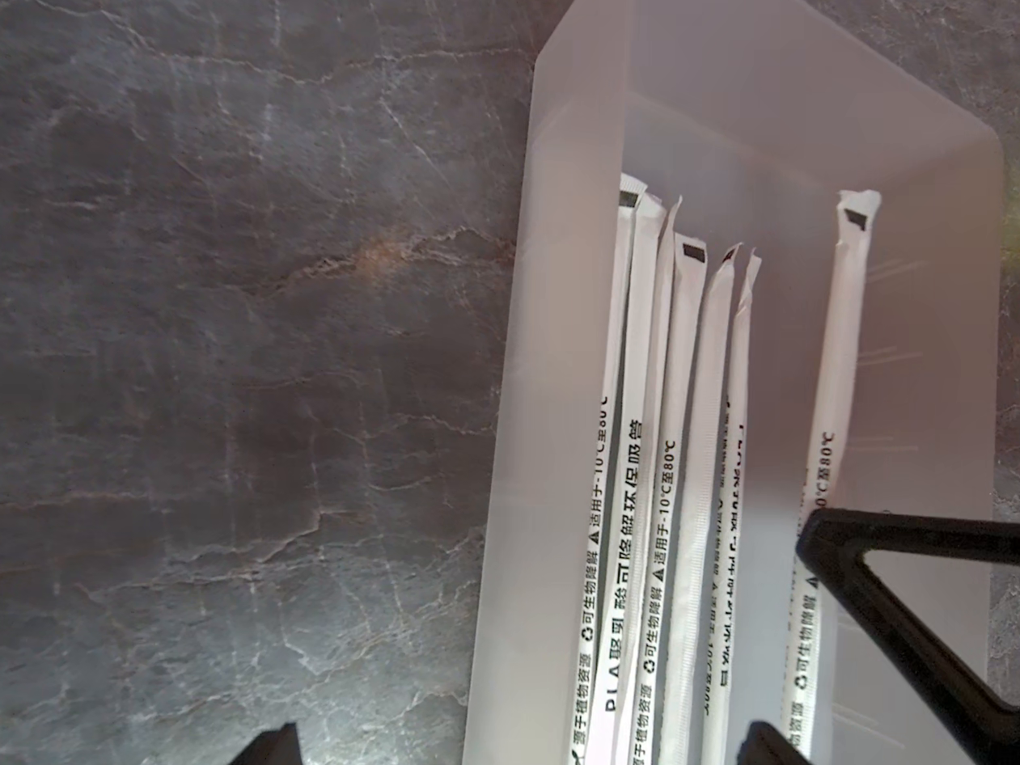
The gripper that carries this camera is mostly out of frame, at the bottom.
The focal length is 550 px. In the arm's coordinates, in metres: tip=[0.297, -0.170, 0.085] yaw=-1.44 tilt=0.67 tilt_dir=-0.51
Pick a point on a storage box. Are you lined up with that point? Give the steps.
Storage box: at (701, 86)
Spot straight below the gripper: (407, 637)
Gap right in the picture ≈ 0.102 m
Gap up in the picture ≈ 0.176 m
Picture right, in the arm's axes = (cos(yaw), sin(yaw)) = (cos(-1.44), sin(-1.44)) = (0.130, -0.991)
Picture up, in the arm's axes = (-sin(yaw), cos(yaw)) = (0.991, 0.130)
Move = gap right · picture right + gap up · picture up = 0.102 · (0.130, -0.991) + 0.176 · (0.991, 0.130) = (0.188, -0.078) m
Goal = tip + move = (0.297, -0.170) + (0.188, -0.078) = (0.485, -0.248) m
Length of the move = √(0.188² + (-0.078)²) = 0.204 m
Lined up (within 0.02 m)? 0.204 ≥ 0.02, so no
